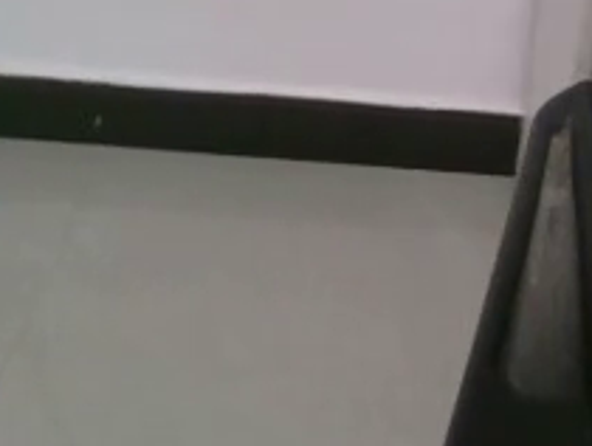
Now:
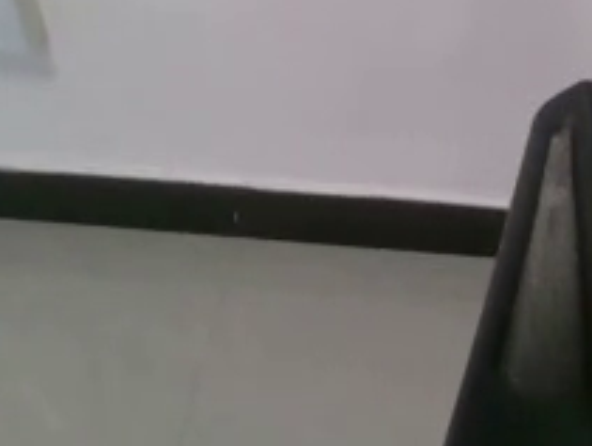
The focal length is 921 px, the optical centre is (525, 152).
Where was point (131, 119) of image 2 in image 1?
out of view
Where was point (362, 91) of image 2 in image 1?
out of view
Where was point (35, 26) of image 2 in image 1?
out of view
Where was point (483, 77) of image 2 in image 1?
out of view
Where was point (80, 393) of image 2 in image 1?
out of view
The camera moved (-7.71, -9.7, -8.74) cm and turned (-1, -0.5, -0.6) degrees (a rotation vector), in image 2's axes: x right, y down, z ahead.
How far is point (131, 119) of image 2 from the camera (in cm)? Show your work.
Same point in image 1: out of view, so can't triangulate
Estimated depth ≈ 72.4 cm
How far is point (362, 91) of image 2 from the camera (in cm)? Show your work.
Same point in image 1: out of view, so can't triangulate
Estimated depth ≈ 71.0 cm
